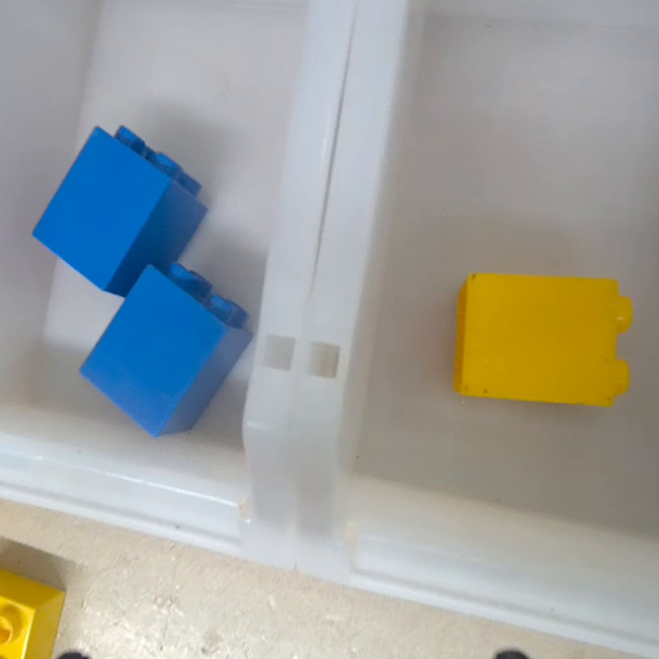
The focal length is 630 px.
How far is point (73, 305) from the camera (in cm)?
22.7
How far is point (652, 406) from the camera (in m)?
0.190
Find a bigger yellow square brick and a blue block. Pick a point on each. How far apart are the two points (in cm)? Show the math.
Bigger yellow square brick: pixel (2, 620), depth ≈ 20.4 cm
Blue block: pixel (119, 220), depth ≈ 19.0 cm
Offset across the image ≈ 12.7 cm
Depth offset = 20.4 - 19.0 = 1.4 cm
Straight-line distance = √(offset across the image² + depth offset²) = √(12.7² + 1.4²) = 12.8 cm
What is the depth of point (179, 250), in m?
0.215
